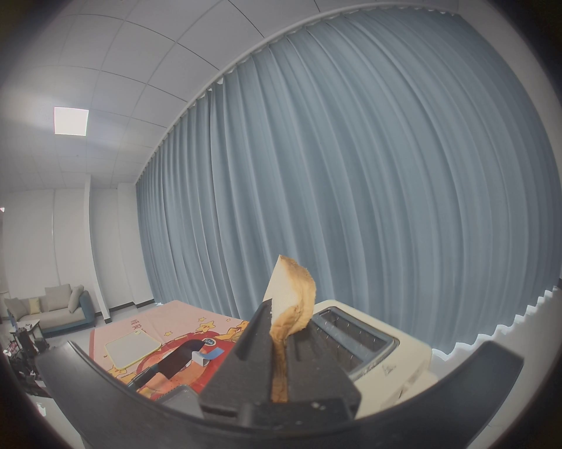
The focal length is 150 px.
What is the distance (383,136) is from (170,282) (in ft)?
9.86

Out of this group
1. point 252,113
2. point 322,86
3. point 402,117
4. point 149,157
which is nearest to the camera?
point 402,117

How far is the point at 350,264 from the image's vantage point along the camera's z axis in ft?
2.69

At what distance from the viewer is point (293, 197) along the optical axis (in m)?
0.93

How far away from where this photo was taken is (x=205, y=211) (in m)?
1.33

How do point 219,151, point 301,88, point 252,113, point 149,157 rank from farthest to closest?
point 149,157, point 219,151, point 252,113, point 301,88

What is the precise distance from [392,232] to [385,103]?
0.74 m

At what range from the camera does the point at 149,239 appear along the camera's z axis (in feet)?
7.68

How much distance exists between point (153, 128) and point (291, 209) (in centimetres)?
247.2

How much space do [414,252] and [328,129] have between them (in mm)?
855

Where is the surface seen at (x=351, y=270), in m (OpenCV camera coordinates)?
(0.414, 0.269, 0.814)

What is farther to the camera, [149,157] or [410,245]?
[149,157]

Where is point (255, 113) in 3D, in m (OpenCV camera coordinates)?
(-0.194, -0.881, 1.029)

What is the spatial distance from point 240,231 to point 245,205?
0.20 meters

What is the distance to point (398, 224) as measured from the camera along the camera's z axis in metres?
0.67

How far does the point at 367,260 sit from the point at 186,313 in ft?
3.25

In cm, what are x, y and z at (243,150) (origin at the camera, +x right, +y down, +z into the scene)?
(-29.5, -58.5, 111.8)

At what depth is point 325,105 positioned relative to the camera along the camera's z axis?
76.7 cm

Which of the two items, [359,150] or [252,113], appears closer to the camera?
[359,150]

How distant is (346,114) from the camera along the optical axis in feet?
2.43

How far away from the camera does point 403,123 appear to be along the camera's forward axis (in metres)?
0.59

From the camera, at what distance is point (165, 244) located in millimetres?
1915

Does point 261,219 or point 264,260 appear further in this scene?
point 264,260
